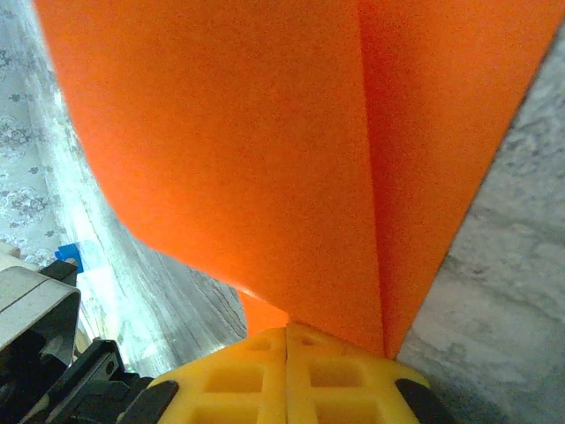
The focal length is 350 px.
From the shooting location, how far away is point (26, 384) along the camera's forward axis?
0.106 m

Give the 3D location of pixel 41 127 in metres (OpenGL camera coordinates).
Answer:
(-0.321, 0.112, -0.452)

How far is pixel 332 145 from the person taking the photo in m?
0.067

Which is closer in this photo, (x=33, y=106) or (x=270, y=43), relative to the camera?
(x=270, y=43)

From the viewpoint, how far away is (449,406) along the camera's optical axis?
63 mm

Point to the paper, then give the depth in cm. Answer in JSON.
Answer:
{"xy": [256, 150], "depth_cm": 8.2}

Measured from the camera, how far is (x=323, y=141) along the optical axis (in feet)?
0.224

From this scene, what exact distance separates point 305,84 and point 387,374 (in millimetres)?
58

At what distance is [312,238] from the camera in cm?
7.7

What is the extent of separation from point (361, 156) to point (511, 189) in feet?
0.080

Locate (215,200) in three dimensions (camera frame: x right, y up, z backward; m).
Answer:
(-0.020, 0.003, -0.101)

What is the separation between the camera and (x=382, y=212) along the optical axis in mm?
63

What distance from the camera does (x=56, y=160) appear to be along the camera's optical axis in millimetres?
410

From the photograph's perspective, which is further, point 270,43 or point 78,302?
point 78,302

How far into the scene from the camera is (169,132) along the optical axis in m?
0.108

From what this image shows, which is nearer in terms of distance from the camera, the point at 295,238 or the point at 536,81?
the point at 536,81

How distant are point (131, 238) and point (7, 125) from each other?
0.491m
